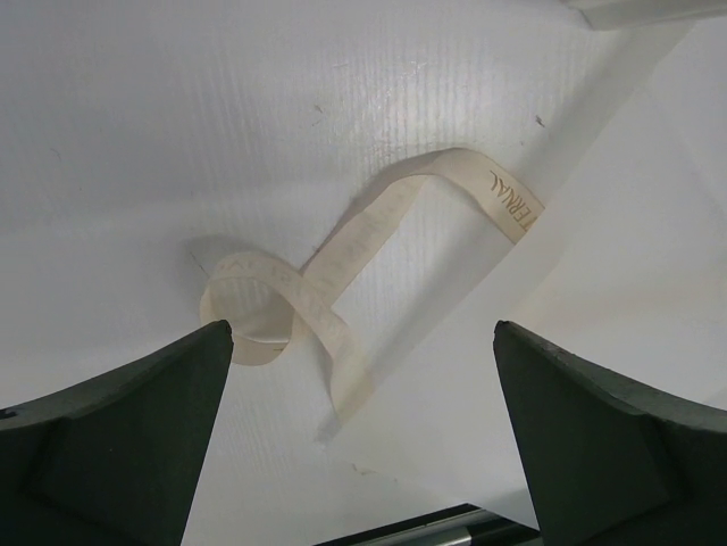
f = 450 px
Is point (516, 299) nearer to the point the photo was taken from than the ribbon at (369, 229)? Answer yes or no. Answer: No.
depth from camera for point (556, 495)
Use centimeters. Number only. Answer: 10.2
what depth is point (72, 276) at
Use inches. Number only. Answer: 7.9
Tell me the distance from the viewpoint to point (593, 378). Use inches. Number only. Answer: 3.7
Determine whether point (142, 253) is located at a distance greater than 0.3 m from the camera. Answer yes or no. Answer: No.
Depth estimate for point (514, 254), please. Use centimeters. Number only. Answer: 25.2
